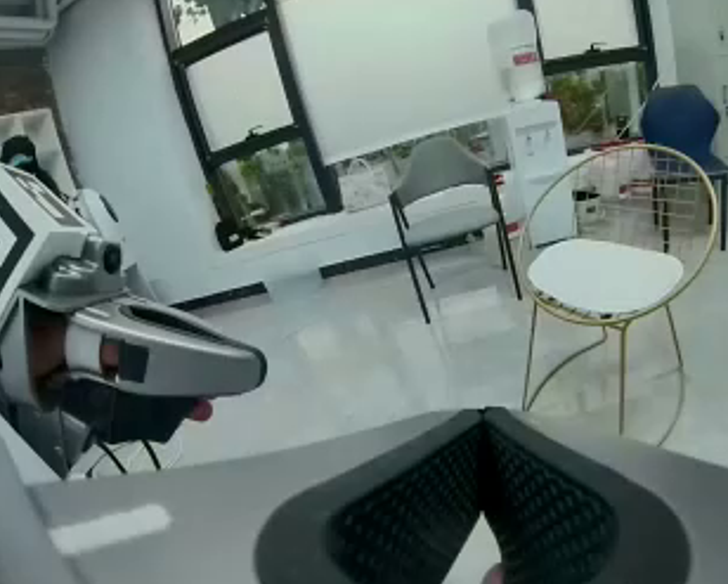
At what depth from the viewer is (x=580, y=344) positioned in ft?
3.836

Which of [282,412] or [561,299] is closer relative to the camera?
[561,299]

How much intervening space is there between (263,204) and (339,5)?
1.576m

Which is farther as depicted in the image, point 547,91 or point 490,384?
point 547,91

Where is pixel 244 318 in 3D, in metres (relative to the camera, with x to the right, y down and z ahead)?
(-0.825, 0.185, 2.588)

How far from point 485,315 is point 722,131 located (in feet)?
5.881

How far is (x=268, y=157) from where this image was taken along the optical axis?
105.52 inches

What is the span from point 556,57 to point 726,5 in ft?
3.796

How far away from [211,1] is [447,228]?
2.528m

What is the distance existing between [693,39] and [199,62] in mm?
3422

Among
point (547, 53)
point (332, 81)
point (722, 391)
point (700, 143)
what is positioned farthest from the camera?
point (332, 81)

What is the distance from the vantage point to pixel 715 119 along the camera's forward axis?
1.090 metres

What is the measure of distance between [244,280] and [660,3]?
3573 mm

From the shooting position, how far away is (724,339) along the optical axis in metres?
0.826

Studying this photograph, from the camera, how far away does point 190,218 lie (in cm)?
272.8

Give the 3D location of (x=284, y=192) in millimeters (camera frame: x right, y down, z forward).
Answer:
(-633, -748, 2802)

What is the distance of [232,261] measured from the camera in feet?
9.163

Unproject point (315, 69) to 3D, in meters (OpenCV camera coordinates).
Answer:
(-0.419, -1.511, 2.289)

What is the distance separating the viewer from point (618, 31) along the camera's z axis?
1.621 meters

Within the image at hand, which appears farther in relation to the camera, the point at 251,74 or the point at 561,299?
the point at 251,74

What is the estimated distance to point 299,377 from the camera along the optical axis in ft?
5.702

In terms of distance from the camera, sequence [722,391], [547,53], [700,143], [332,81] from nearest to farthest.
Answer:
[722,391] < [700,143] < [547,53] < [332,81]

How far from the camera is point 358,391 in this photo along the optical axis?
149.1 cm
